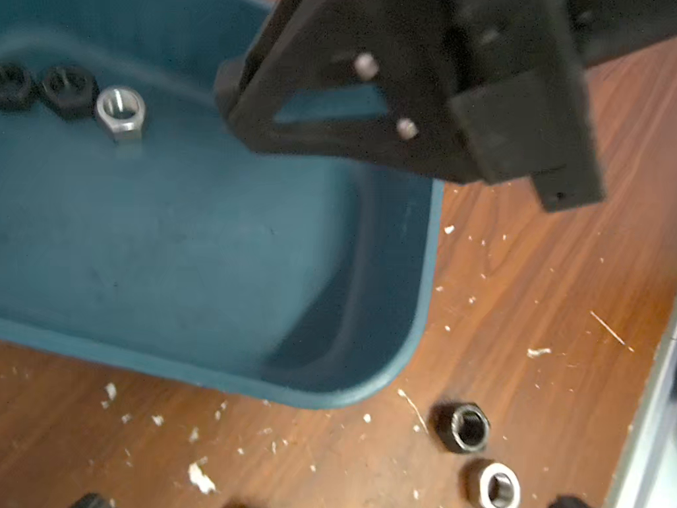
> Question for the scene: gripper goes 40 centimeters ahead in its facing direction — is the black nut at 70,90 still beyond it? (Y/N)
N
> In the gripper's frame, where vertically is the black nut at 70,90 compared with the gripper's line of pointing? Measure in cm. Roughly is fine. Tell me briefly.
5 centimeters up in the wrist view.
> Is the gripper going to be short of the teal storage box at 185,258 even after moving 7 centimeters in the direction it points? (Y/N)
Y
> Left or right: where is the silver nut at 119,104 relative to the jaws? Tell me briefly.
Should be left.
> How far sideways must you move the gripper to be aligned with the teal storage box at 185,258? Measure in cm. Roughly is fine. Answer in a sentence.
My estimate is 7 centimeters left.
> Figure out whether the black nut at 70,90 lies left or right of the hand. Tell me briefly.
The black nut at 70,90? left.
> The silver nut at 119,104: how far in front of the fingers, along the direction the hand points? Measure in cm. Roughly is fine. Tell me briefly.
Estimated 19 centimeters.
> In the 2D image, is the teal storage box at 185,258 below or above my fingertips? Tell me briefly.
In the 2D image, the teal storage box at 185,258 is above the fingertips.
